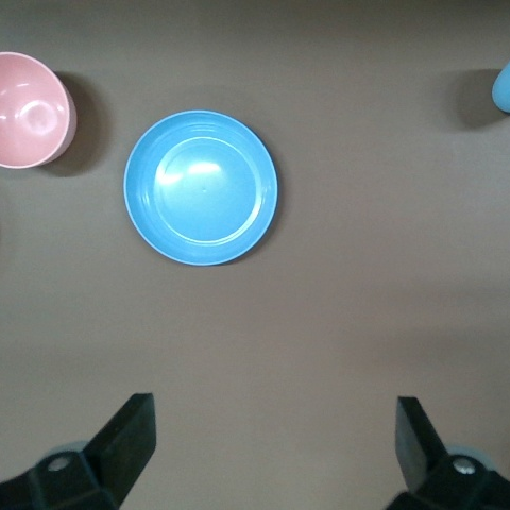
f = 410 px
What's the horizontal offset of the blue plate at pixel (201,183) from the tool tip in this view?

12.5 centimeters left.

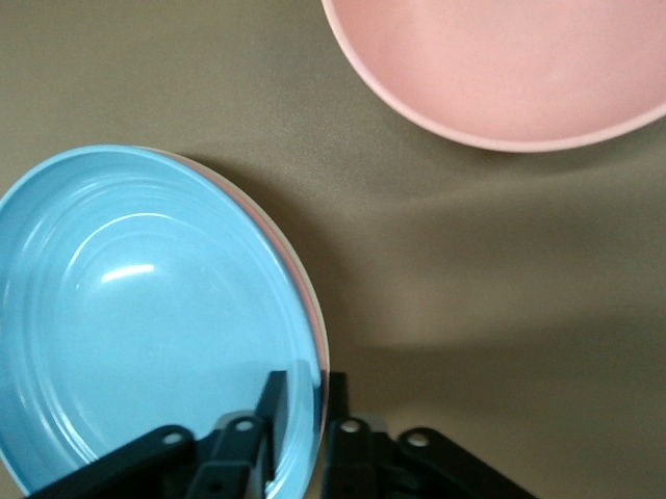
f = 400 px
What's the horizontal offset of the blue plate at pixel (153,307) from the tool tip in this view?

7.9 centimeters left.

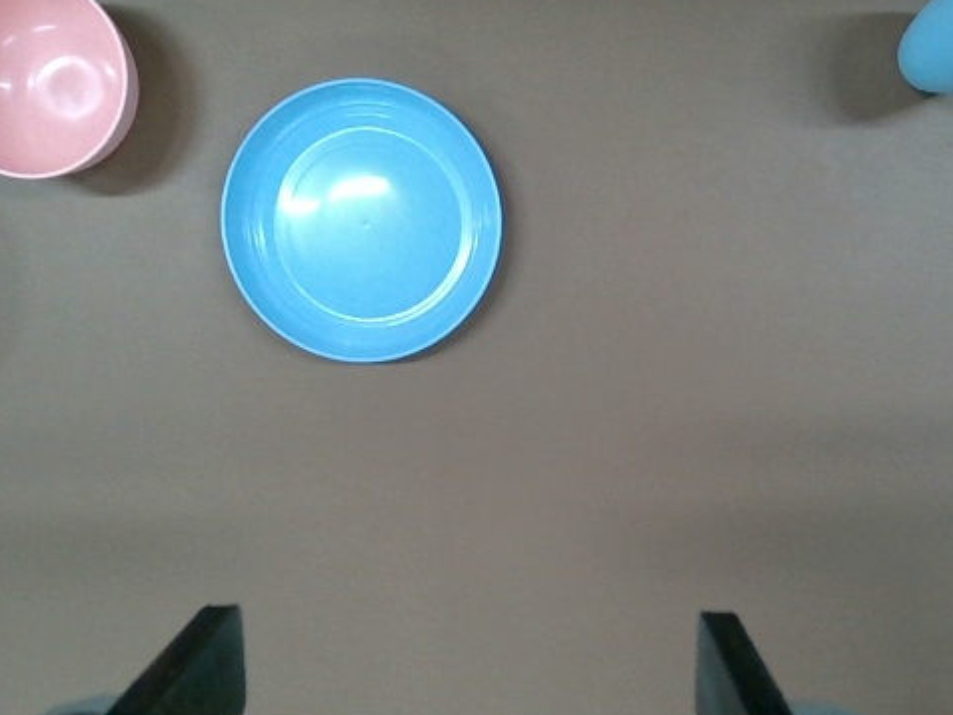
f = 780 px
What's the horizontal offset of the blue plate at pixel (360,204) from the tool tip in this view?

10.7 centimeters left.

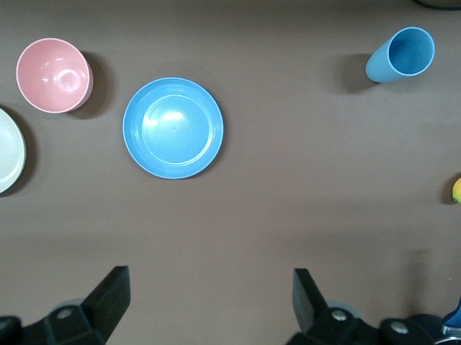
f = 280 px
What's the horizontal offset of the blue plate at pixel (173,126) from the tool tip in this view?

10.3 centimeters left.

